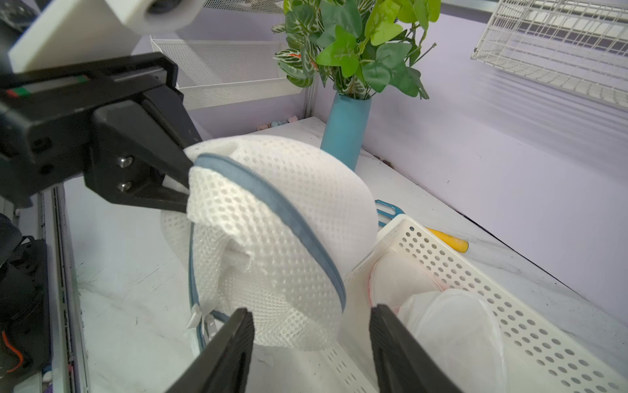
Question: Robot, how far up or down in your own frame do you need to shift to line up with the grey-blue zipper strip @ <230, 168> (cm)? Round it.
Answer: up 5 centimetres

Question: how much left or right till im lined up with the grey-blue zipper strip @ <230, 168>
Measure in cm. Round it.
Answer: left 4 centimetres

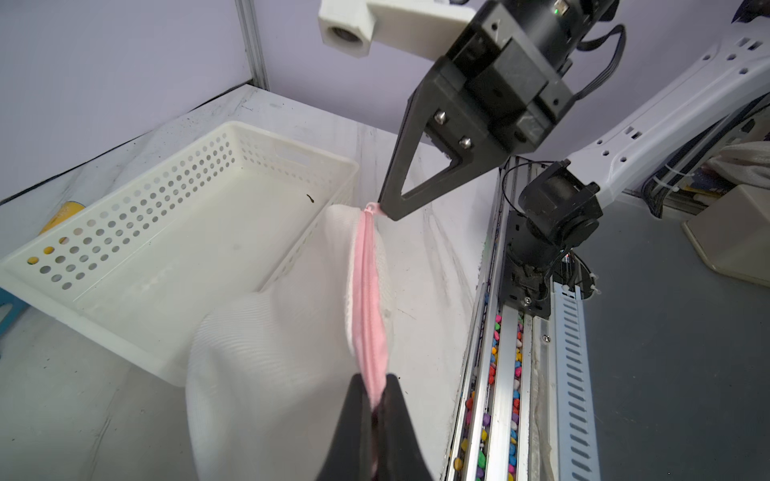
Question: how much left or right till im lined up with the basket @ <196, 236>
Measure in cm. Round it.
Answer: left 28 centimetres

